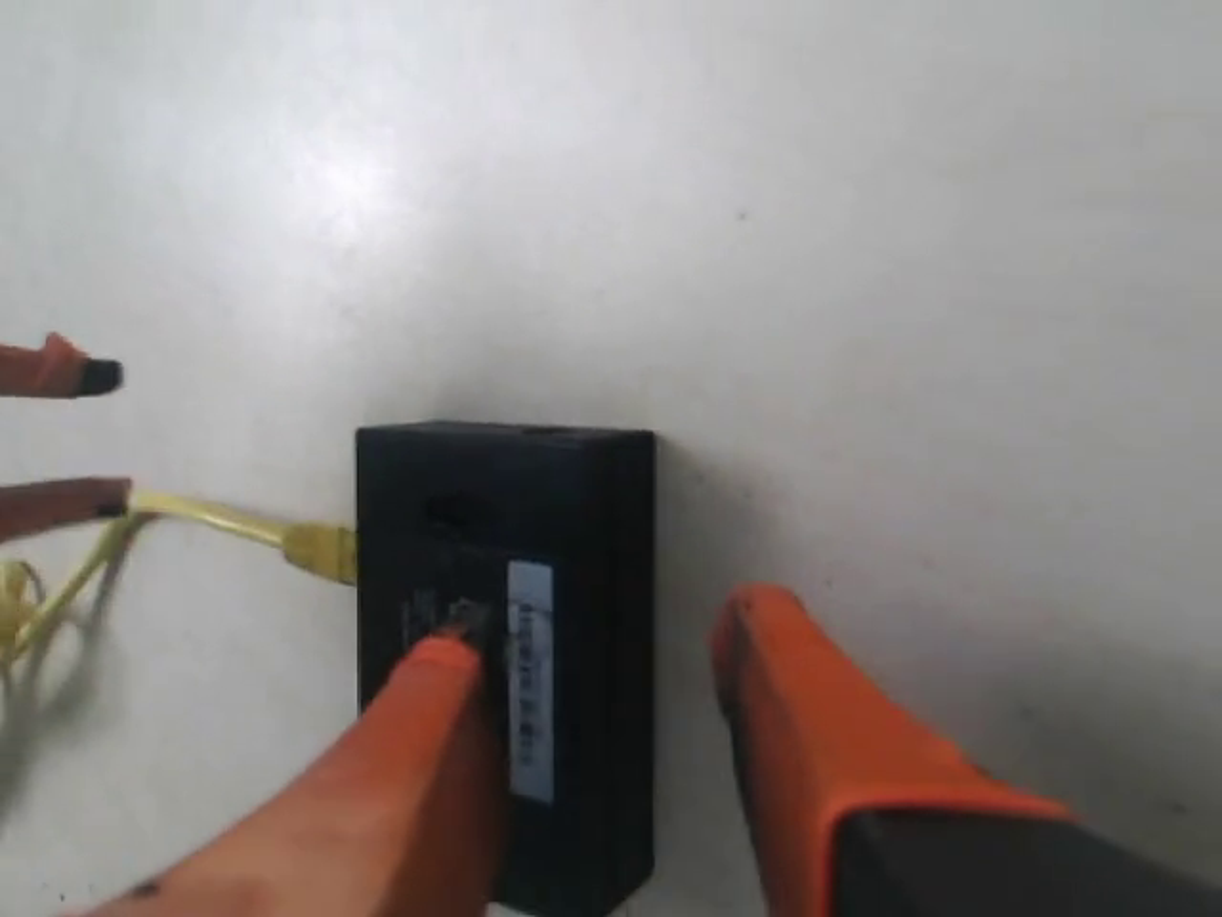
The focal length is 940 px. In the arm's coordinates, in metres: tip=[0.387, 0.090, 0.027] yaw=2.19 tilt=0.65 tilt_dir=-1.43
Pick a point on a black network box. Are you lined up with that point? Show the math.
Black network box: at (516, 520)
Where the gripper would land, going straight down: (772, 602)
Gap right in the image ≈ -0.036 m
Gap up in the image ≈ 0.013 m
Image right, in the arm's axes = (cos(yaw), sin(yaw)) = (cos(2.19), sin(2.19)) = (-0.580, 0.814)
Image up, in the arm's axes = (-sin(yaw), cos(yaw)) = (-0.814, -0.580)
Move = gap right * image right + gap up * image up = -0.036 * (-0.580, 0.814) + 0.013 * (-0.814, -0.580) = (0.010, -0.037) m
New position = tip + move = (0.387, 0.090) + (0.010, -0.037) = (0.397, 0.053) m
Distance to move = sqrt(0.010^2 + (-0.037)^2) = 0.038 m
Lined up (within 0.02 m)? 0.038 >= 0.02, so no
